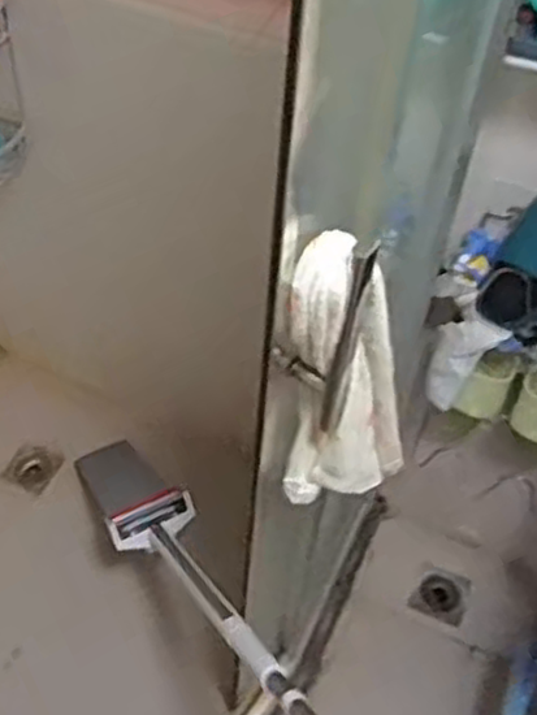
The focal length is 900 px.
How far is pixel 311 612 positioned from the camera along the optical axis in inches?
62.77

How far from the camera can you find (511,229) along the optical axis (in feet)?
3.80

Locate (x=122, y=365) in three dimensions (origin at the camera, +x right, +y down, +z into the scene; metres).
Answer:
(-0.241, 0.012, 1.493)

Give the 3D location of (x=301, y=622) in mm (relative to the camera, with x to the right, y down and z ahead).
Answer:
(55, 444, 1573)

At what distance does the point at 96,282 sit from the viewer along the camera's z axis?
1448 mm

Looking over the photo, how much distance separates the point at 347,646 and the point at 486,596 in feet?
0.93

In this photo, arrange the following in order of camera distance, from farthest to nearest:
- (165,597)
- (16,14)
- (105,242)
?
(165,597) > (105,242) > (16,14)

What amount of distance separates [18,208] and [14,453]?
64.5 cm

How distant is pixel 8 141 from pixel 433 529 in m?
1.05

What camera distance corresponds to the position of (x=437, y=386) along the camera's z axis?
1.31 m

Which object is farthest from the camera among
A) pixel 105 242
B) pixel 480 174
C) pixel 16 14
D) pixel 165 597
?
pixel 165 597

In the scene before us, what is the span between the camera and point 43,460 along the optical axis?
1.89 m

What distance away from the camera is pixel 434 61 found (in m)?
0.95

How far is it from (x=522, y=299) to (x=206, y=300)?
0.53 metres

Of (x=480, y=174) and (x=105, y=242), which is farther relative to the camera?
(x=105, y=242)

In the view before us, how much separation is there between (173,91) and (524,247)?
578 mm

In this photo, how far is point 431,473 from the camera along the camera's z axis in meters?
1.74

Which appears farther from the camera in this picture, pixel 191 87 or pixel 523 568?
pixel 523 568

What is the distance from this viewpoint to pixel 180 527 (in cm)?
146.7

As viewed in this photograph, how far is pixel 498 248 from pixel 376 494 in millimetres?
676

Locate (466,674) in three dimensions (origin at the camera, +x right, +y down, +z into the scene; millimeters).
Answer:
(344, 547, 1627)

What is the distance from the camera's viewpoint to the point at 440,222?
117.6cm

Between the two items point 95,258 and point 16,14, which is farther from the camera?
point 95,258
